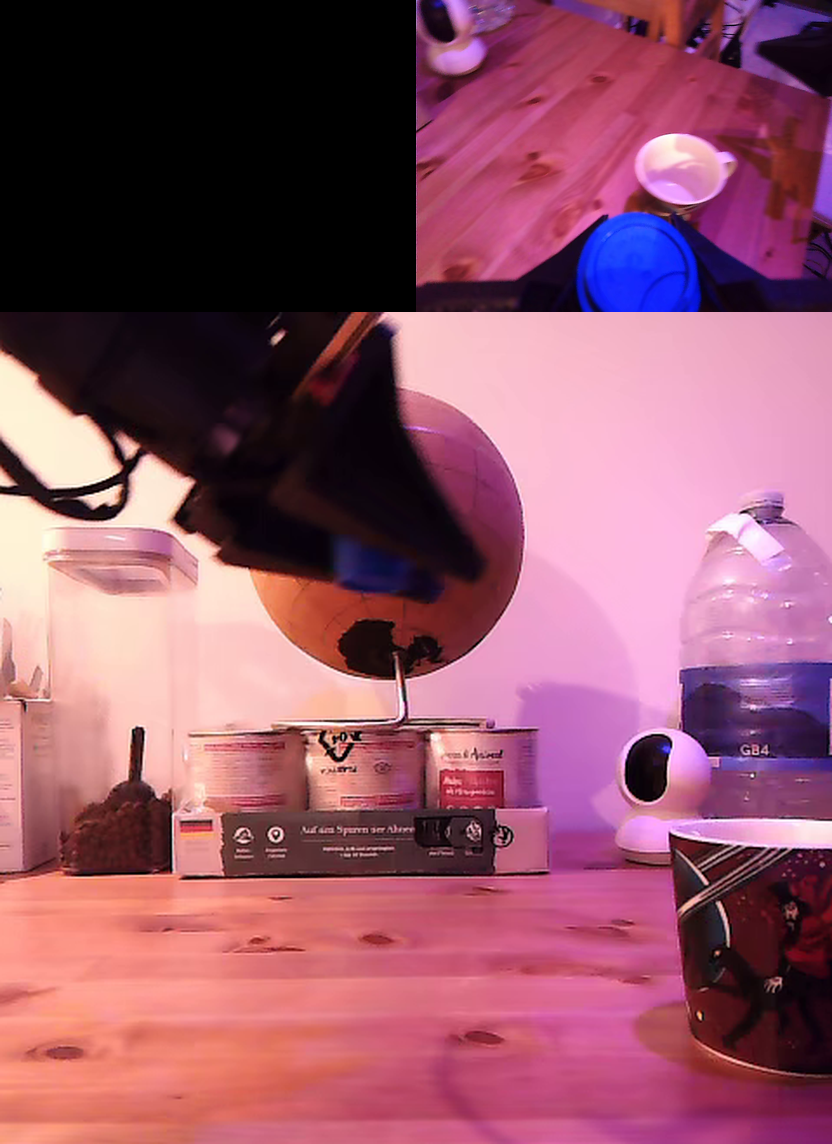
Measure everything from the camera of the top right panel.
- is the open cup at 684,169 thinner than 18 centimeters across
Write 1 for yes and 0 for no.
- 1
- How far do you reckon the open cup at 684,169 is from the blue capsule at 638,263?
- 25.2 centimeters
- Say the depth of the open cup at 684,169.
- 32.3 centimeters
